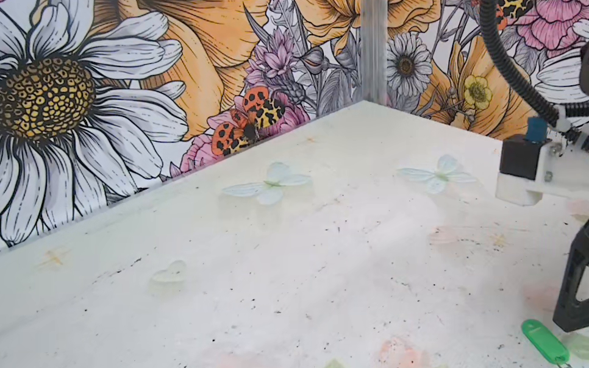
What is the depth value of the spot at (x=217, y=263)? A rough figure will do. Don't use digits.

Forty-seven centimetres.

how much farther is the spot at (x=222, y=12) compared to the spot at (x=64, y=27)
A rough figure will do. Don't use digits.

Twelve centimetres.

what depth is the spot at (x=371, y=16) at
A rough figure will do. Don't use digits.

Eighty-six centimetres.

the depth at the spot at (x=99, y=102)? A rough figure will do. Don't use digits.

Sixty centimetres.

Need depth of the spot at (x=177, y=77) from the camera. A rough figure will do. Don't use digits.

Sixty-six centimetres.

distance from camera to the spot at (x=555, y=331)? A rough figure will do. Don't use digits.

Thirty-two centimetres.

